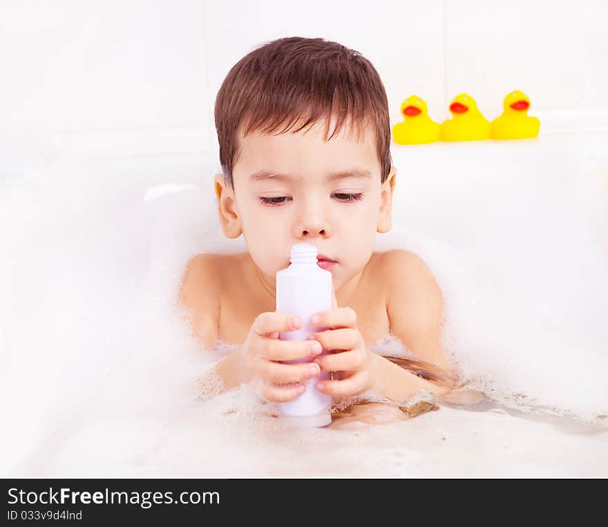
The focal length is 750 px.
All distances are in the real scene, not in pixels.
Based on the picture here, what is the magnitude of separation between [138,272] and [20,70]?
2.25ft

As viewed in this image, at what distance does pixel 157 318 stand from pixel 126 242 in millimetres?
188

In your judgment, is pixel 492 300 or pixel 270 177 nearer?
pixel 270 177

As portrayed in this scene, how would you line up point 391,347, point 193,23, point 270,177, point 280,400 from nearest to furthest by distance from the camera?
point 280,400, point 270,177, point 391,347, point 193,23

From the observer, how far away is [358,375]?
901mm

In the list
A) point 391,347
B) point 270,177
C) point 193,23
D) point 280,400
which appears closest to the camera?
point 280,400

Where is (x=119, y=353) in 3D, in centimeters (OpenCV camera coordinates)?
(-29, 14, 120)

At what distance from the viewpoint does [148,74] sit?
1.73 metres

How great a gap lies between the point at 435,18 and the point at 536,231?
1.94 feet

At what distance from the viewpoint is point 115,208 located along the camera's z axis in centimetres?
141

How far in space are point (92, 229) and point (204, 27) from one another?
0.61m

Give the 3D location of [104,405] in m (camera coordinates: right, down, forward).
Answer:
(-0.28, 0.20, 1.05)

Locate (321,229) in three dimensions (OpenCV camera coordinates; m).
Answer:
(0.02, -0.05, 1.01)

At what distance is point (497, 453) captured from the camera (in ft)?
2.85

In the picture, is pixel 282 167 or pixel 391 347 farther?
pixel 391 347

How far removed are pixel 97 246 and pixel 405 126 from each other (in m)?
0.68

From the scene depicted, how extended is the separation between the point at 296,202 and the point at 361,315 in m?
0.33

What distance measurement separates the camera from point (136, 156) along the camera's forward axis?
5.30ft

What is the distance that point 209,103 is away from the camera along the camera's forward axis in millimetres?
1750

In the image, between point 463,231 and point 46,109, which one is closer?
point 463,231

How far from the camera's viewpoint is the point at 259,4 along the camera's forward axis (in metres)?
1.70

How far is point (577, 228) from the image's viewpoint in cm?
142

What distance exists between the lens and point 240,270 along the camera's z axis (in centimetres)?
132
